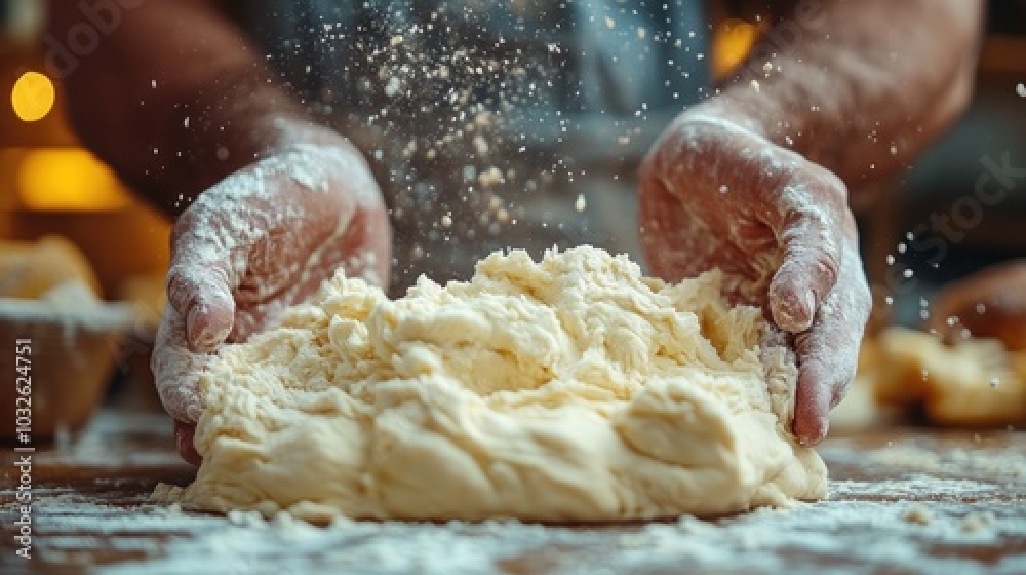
- how long the dough ball on table at pixel (507, 401) in real life
A) 450 millimetres
B) 290 millimetres
C) 187 millimetres
- B
- What's the z-distance of the dough ball on table at pixel (507, 401) from the camera?
A) 492 millimetres
B) 906 millimetres
C) 145 millimetres
D) 267 millimetres
- B
